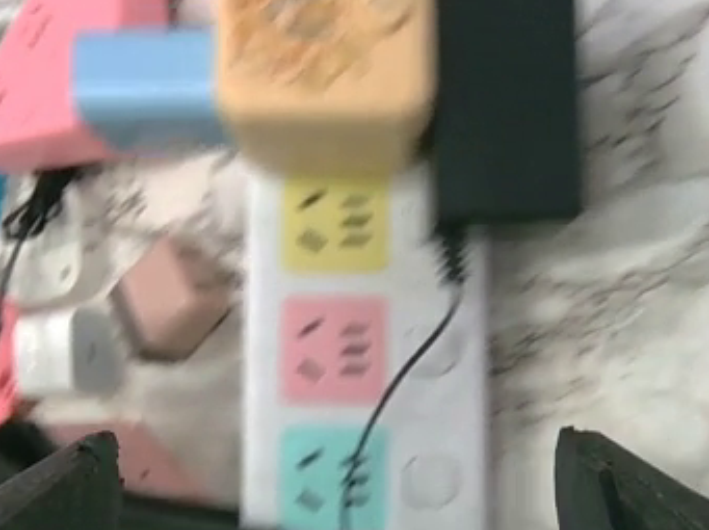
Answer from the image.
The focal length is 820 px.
the black plug seen at 504,100 offset from the jaw tips along pointing direction (inches) = 4.4
the black plug seen at 504,100 side relative to gripper (left/right) = right
